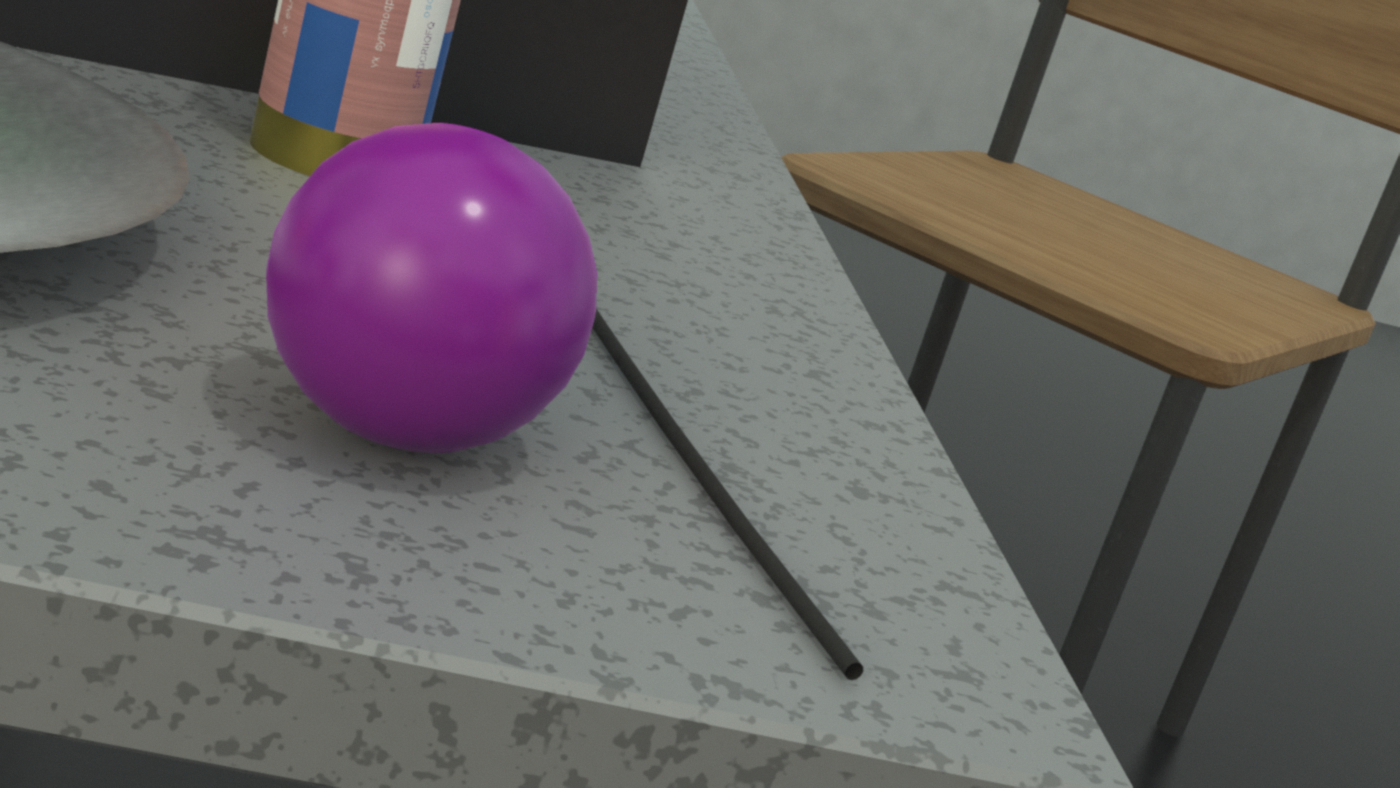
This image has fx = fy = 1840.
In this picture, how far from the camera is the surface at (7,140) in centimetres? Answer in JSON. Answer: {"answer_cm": 46.5}
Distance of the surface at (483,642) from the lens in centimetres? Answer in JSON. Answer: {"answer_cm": 31.5}
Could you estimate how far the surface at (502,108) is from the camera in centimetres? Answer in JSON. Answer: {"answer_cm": 64.8}
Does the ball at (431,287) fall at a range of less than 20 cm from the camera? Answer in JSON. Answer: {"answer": false}
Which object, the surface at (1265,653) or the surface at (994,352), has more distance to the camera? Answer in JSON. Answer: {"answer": "surface at (994,352)"}
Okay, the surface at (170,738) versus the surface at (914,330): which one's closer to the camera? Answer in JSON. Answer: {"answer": "surface at (170,738)"}
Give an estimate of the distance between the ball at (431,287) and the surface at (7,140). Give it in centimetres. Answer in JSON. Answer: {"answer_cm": 18.2}
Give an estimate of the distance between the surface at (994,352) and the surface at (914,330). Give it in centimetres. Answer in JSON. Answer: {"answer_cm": 13.5}
